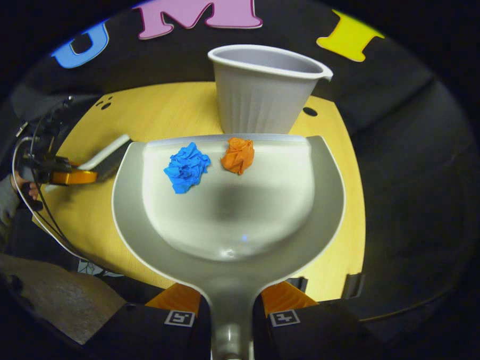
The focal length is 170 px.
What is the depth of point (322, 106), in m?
0.467
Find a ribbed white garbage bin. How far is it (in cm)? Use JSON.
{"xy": [264, 90], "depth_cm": 19.5}
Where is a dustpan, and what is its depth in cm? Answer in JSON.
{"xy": [229, 234], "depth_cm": 15.5}
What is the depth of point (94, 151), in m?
0.397
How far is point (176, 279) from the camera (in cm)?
10.4
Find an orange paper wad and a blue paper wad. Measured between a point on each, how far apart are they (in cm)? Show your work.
Orange paper wad: at (238, 155), depth: about 16.4 cm
Blue paper wad: at (186, 167), depth: about 16.8 cm
Gap across the image: about 5.5 cm
Depth gap = 16.8 - 16.4 = 0.4 cm
Straight-line distance = sqrt(gap across the image^2 + depth gap^2) = sqrt(5.5^2 + 0.4^2) = 5.5 cm
